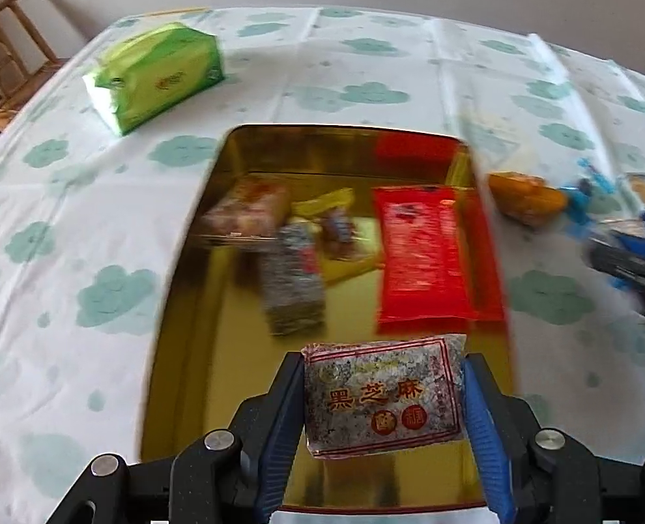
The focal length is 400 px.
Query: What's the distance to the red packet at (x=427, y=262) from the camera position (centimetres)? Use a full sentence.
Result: The z-distance from the camera to the red packet at (x=427, y=262) is 24.8cm.
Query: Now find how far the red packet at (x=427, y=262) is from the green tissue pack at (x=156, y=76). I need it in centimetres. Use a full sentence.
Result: The distance of the green tissue pack at (x=156, y=76) from the red packet at (x=427, y=262) is about 31.3cm.
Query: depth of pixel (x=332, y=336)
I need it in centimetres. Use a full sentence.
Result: From the viewpoint of this photo, pixel (x=332, y=336) is 23.9cm away.
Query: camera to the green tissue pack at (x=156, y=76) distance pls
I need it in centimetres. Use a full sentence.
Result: The distance from the camera to the green tissue pack at (x=156, y=76) is 34.5cm.
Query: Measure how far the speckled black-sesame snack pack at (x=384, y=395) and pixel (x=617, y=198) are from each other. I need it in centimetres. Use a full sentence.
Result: Pixel (x=617, y=198) lies at a distance from the speckled black-sesame snack pack at (x=384, y=395) of about 34.1cm.
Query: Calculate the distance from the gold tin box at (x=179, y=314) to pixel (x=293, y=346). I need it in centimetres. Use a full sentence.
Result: From the gold tin box at (x=179, y=314) to pixel (x=293, y=346) it is 7.0cm.
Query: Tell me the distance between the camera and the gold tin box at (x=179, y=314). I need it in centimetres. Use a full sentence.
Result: The distance between the lens and the gold tin box at (x=179, y=314) is 21.4cm.
